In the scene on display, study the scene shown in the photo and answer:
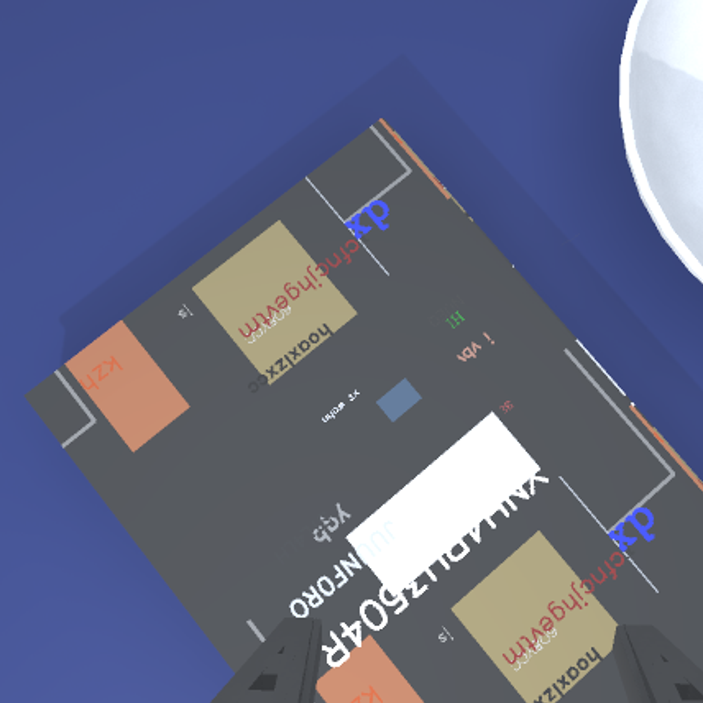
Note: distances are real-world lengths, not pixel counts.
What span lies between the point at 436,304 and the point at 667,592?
11.9 cm

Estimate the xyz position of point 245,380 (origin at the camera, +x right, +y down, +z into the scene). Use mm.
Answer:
(-35, 9, 231)

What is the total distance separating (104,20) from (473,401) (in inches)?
7.94

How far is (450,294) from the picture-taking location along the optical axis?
0.758 feet

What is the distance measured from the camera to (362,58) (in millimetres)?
261

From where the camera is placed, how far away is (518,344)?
0.228 meters

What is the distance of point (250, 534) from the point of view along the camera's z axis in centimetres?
22.5

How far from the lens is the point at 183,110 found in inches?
10.28

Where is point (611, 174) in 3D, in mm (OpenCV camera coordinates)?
(98, -67, 251)

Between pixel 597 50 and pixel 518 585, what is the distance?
0.200 metres

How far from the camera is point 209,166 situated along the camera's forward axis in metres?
0.258

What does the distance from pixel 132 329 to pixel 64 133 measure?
0.086 meters

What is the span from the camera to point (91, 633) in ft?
0.789

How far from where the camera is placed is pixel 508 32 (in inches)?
10.22
